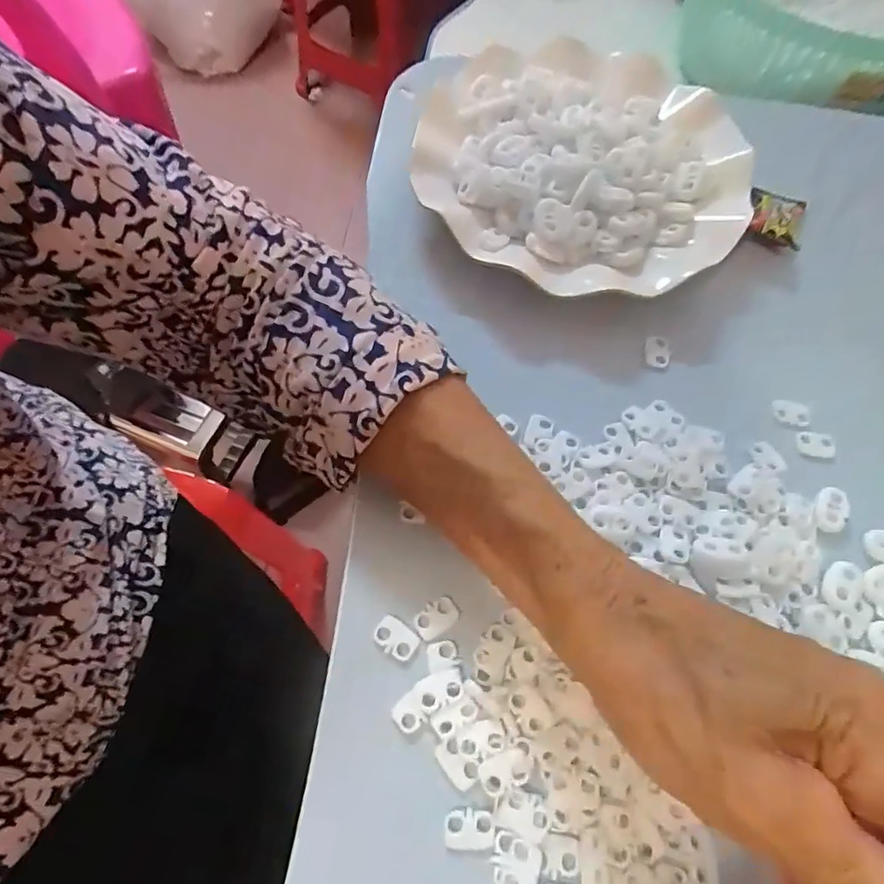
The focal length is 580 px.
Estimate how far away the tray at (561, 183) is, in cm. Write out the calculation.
Opposite edges: (409, 168), (751, 168)
Actual span ≈ 19.3 cm
Span in pixels = 751 - 409 = 342 px
Depth = focal length * actual span / span in pixels = 580 * 19.3 / 342 = 32.7 cm
